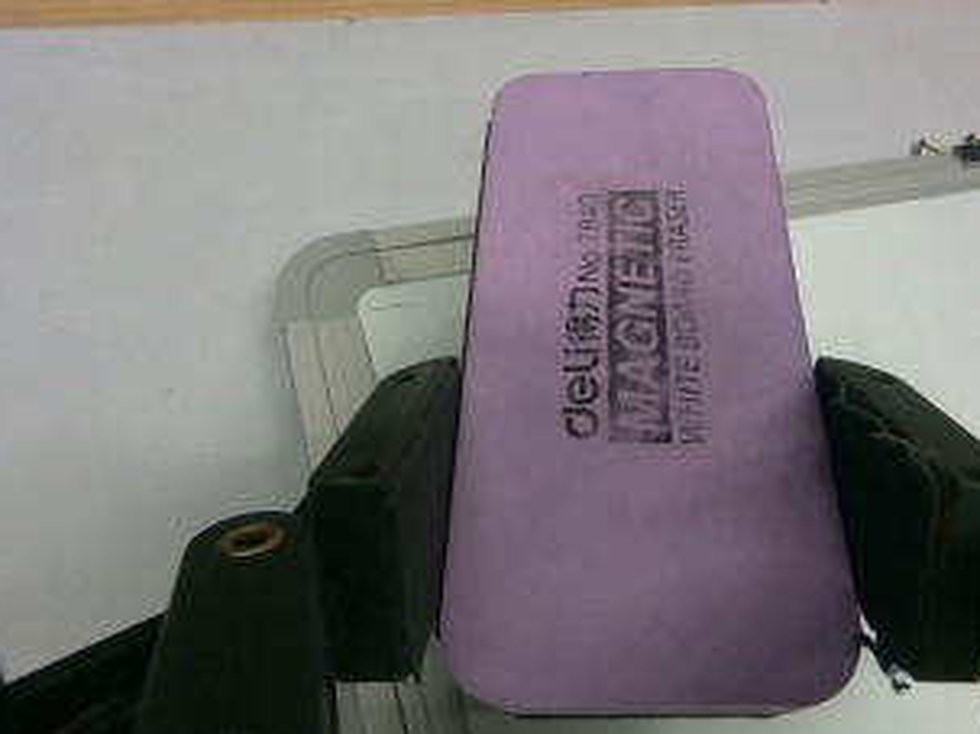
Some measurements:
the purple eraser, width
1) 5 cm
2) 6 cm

1)

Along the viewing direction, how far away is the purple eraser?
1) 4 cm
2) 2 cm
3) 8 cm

3)

